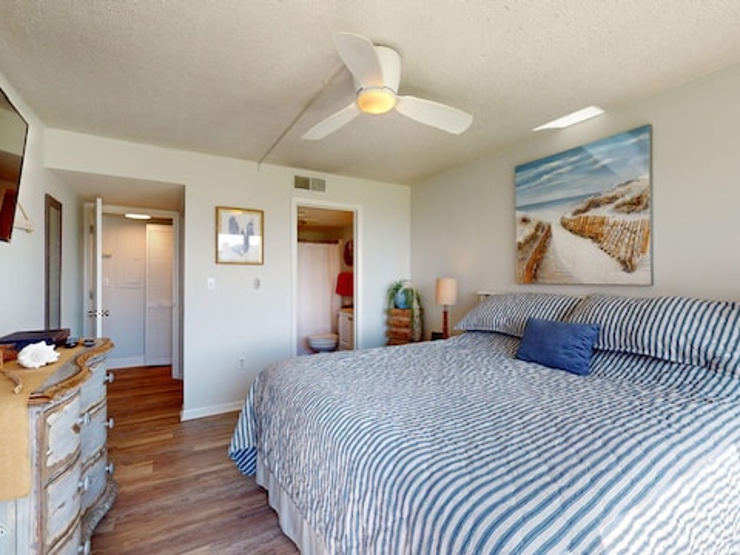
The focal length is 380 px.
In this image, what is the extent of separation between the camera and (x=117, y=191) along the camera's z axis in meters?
3.65

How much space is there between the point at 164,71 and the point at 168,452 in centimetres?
247

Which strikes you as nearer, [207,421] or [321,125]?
[321,125]

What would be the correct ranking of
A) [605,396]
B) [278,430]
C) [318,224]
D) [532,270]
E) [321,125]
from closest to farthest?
[605,396] → [278,430] → [321,125] → [532,270] → [318,224]

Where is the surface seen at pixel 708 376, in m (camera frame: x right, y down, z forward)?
(1.52, 0.45, 1.64)

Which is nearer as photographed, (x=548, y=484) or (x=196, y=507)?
(x=548, y=484)

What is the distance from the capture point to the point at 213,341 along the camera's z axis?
3.51 meters

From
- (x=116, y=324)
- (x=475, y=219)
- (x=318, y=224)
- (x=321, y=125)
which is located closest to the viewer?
(x=321, y=125)

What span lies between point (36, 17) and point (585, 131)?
310cm

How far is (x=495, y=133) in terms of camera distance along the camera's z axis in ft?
9.47

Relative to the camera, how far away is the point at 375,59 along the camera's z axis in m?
1.62

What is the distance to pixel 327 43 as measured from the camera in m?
1.81

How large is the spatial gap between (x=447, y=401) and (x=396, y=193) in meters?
3.22

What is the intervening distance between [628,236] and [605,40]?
119 cm

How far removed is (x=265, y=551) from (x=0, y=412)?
4.00ft

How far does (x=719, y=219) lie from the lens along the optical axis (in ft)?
6.52

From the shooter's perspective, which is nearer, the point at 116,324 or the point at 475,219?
the point at 475,219

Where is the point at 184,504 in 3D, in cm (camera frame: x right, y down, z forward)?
(-101, 124, 209)

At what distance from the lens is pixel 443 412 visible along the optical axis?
1422 millimetres

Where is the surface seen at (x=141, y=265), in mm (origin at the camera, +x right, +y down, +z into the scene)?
(-3112, -155, 5240)

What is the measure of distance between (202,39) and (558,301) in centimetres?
256

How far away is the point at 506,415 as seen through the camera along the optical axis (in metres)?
1.38

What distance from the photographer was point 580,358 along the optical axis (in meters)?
2.01
